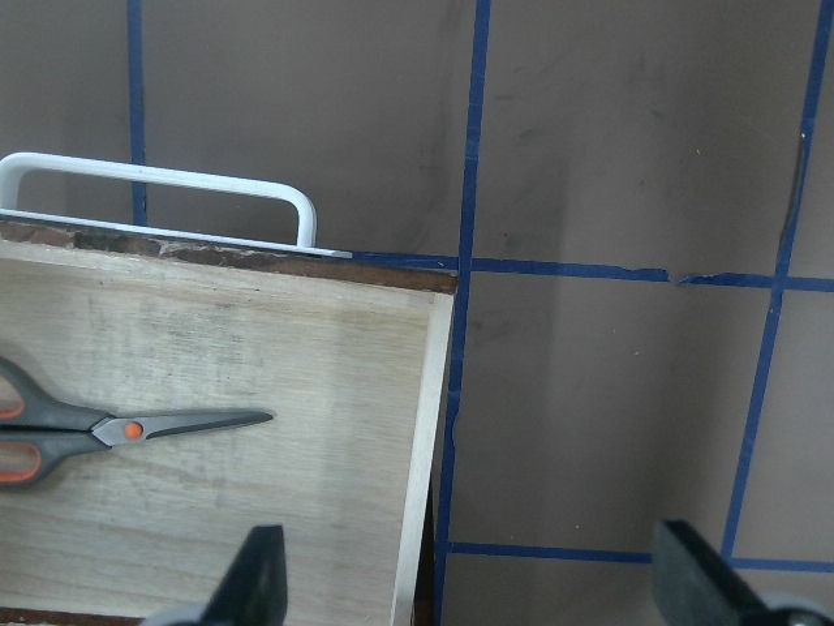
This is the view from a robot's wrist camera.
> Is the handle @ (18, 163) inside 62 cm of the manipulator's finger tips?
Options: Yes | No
Yes
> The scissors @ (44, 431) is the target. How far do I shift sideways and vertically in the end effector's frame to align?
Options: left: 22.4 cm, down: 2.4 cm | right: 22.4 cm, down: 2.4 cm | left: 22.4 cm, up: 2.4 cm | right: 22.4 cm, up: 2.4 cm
left: 22.4 cm, down: 2.4 cm
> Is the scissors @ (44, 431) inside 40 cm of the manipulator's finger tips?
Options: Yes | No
Yes
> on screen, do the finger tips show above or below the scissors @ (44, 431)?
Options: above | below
below
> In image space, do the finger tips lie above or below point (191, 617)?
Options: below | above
above
